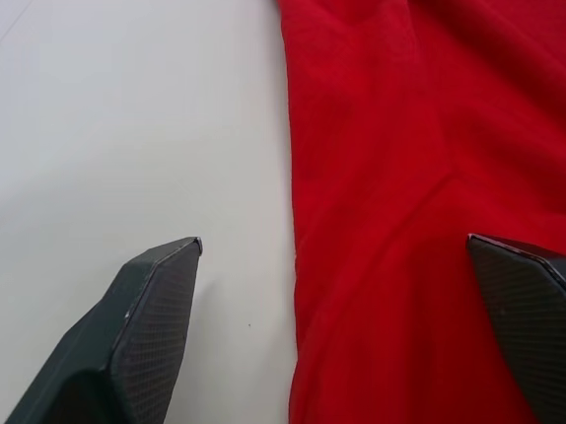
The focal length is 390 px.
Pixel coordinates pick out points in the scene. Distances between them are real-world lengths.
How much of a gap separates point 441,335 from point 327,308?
0.089 feet

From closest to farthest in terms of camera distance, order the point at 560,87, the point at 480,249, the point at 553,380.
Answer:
the point at 553,380, the point at 480,249, the point at 560,87

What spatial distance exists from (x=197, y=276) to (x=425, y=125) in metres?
0.083

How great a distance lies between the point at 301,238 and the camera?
0.109 m

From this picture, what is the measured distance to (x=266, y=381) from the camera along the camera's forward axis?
10.1 centimetres

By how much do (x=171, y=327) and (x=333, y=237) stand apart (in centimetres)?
4.7

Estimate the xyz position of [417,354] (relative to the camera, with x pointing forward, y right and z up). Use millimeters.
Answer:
(88, 31, -33)

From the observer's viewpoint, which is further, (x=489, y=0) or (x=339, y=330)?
(x=489, y=0)

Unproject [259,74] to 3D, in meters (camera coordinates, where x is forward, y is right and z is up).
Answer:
(0.162, -0.010, 0.057)

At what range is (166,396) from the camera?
0.242 ft

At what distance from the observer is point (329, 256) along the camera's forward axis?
0.331ft

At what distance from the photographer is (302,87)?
129mm

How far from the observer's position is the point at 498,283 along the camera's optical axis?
0.082m

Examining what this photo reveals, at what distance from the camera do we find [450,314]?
92mm

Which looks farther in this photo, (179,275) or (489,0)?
(489,0)

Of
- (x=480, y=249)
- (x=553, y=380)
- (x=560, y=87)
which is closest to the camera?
(x=553, y=380)

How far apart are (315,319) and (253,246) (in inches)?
1.46

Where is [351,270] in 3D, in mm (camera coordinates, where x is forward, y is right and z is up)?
(99, 18, -15)

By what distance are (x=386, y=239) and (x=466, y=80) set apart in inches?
2.67

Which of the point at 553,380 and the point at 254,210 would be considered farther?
the point at 254,210

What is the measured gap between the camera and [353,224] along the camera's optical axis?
0.345ft

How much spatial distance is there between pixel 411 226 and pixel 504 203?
3.0 cm

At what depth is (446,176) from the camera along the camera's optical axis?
4.37 inches
